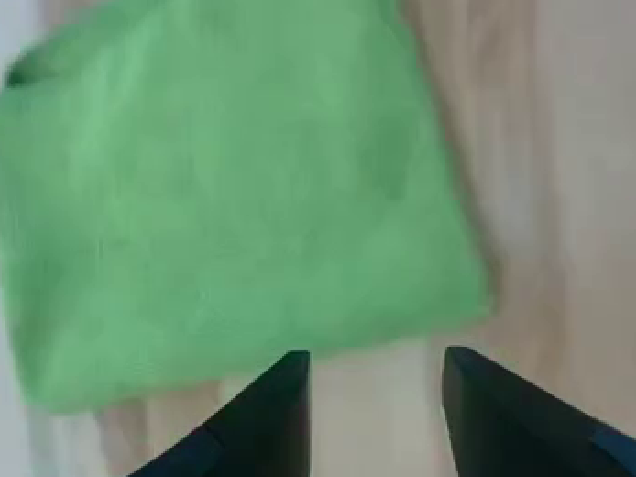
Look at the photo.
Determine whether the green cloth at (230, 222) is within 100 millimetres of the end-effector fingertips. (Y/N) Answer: N
